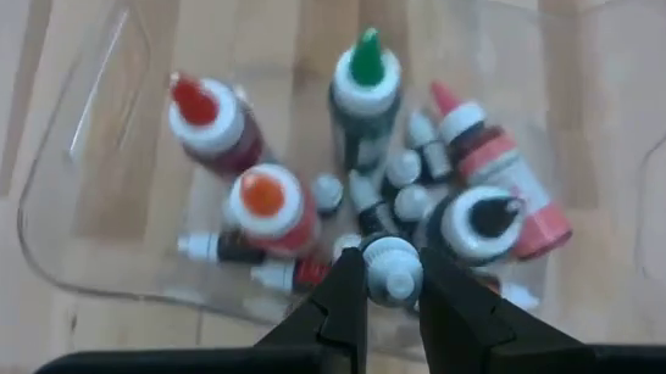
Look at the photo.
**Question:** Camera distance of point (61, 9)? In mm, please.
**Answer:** ~299 millimeters

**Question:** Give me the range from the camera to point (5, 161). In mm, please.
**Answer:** ~270 millimeters

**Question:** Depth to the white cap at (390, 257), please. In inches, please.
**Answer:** ~3.6 inches

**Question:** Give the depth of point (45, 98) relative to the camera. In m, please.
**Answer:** ~0.281 meters

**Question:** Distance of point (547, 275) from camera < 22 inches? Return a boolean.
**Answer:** true

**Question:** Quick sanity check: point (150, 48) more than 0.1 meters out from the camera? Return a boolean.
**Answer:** true

